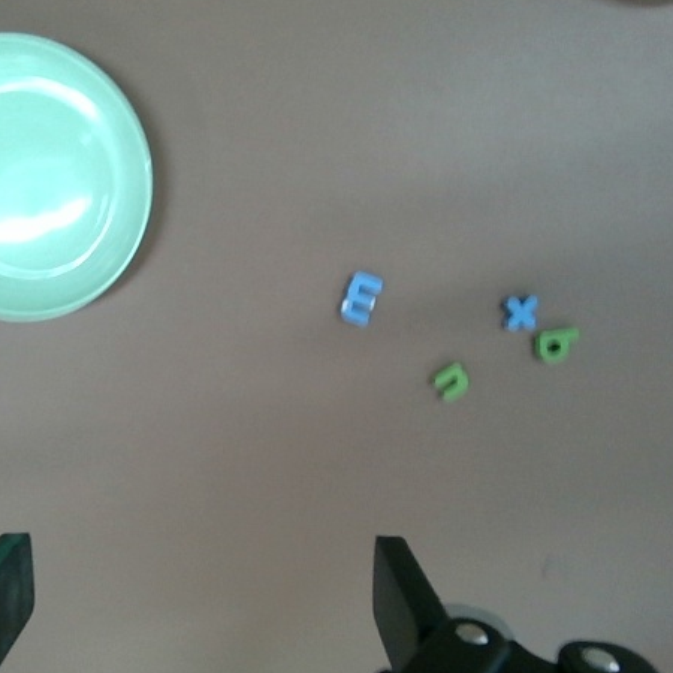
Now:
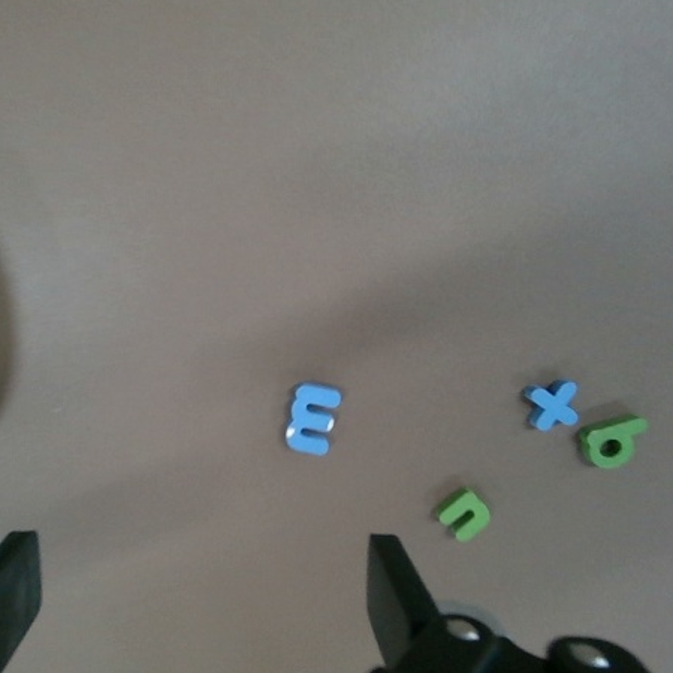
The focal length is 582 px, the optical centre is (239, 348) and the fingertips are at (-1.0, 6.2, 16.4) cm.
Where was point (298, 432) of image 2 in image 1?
[349, 308]
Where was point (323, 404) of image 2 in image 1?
[370, 289]
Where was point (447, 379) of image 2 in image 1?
[454, 283]
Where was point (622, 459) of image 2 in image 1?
[560, 355]
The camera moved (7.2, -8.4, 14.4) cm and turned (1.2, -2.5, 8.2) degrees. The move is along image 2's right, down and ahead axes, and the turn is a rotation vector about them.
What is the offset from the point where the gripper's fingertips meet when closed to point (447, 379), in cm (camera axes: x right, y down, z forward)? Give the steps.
Match in image 1: (454, 283)
Lens distortion: small
Corrected for the turn = (454, 283) rotated by (-1.2, 2.5, -8.2) degrees = (472, 262)
Parallax in y = 262 - 379 = -117 px
Pixels from centre = 262 - 348 = -86 px
Depth = (focal length * move down - pixels from centre * move ahead) / parallax = (582 * (-8.4) - (-86) * 14.4) / (-117) = (-4888.8 - (-1238.4)) / (-117) = -3650.4 / (-117) = 31.2 cm
Right of the camera = (x - centre x) * depth / focal length = (447 - 239) * 31.2 / 582 = 11.2 cm
Down from the camera = (y - centre y) * depth / focal length = (379 - 348) * 31.2 / 582 = 1.7 cm
From the fingertips = (right, down, depth) - fingertips = (11.2, 1.7, 31.2) - (-1.0, 6.2, 16.4) = (12.2, -4.5, 14.8) cm
Would the fingertips close on that exact spot? no
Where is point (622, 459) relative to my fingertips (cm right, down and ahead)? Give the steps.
Match in image 1: (560, 355)
Lens distortion: small
Corrected for the turn = (560, 355) rotated by (-1.2, 2.5, -8.2) degrees = (592, 319)
Parallax in y = 319 - 459 = -140 px
Pixels from centre = 319 - 348 = -29 px
Depth = (focal length * move down - pixels from centre * move ahead) / parallax = (582 * (-8.4) - (-29) * 14.4) / (-140) = (-4888.8 - (-417.6)) / (-140) = -4471.2 / (-140) = 31.9 cm
Right of the camera: about 21.3 cm
Down from the camera: about 6.2 cm
From the fingertips = (right, down, depth) - fingertips = (21.3, 6.2, 31.9) - (-1.0, 6.2, 16.4) = (22.3, 0.0, 15.5) cm
Would the fingertips close on that exact spot? no
